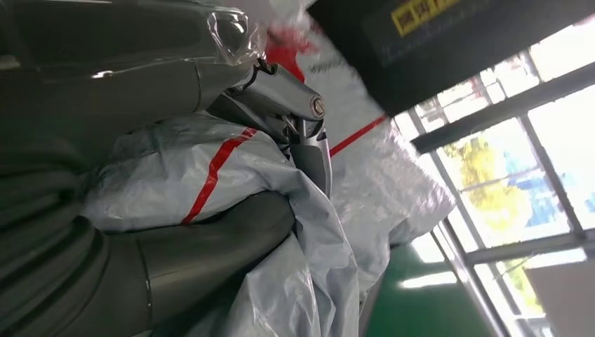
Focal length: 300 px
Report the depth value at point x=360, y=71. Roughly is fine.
It's 0.31 metres away.
